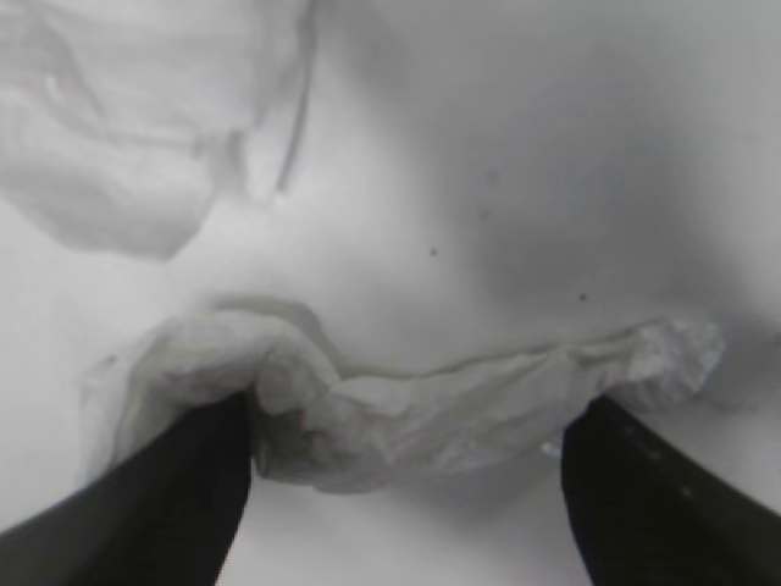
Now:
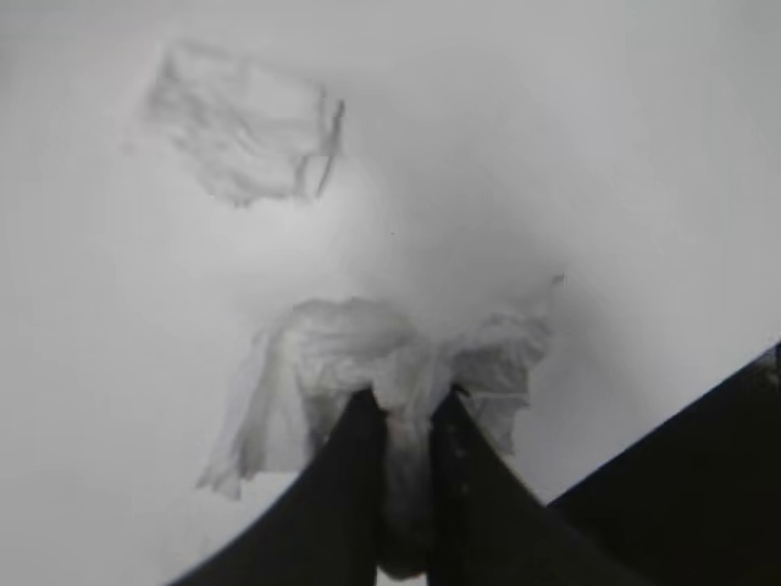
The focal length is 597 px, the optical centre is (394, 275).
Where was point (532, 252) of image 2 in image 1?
[735, 311]
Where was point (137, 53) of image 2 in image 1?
out of view
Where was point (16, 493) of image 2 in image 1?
out of view
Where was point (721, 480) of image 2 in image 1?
out of view
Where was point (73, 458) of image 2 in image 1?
out of view
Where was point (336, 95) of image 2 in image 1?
out of view
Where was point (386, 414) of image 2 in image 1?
on the gripper
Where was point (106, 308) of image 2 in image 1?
out of view
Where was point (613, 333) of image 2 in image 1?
out of view
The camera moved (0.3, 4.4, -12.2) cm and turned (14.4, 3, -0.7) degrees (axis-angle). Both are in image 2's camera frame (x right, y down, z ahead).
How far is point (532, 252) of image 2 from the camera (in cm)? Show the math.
Same point in image 1: (735, 311)
Lens distortion: small
Without the rotation = (735, 311) rotated by (-14.4, -3, 0.7) degrees = (708, 468)
Disparity in y = 468 − 252 = 216 px
Pixels from centre = 468 − 275 = 193 px
Depth = (focal length × move down − pixels from centre × move ahead) / disparity = (597 × 4.4 − 193 × (-12.2)) / 216 = (2626.8 − (-2354.6)) / 216 = 4981.4 / 216 = 23.1 cm
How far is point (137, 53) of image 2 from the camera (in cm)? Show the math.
Same point in image 1: out of view, so can't triangulate
Depth ≈ 21.0 cm
